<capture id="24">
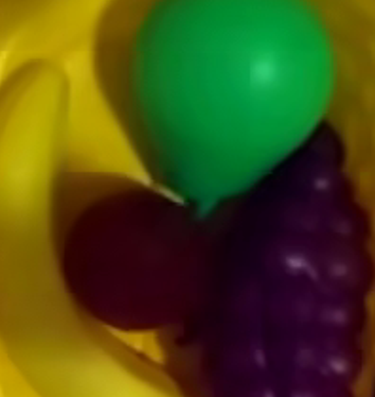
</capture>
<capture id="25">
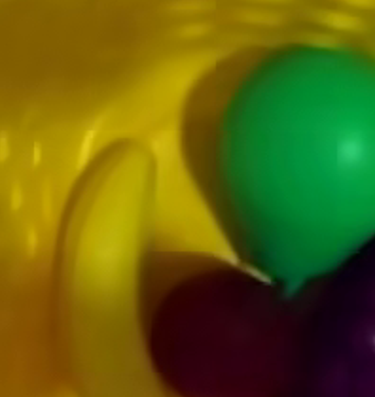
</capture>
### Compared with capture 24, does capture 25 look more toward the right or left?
left

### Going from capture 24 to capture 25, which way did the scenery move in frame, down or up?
down

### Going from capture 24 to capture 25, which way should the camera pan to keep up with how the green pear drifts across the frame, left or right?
right

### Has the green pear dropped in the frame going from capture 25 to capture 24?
no

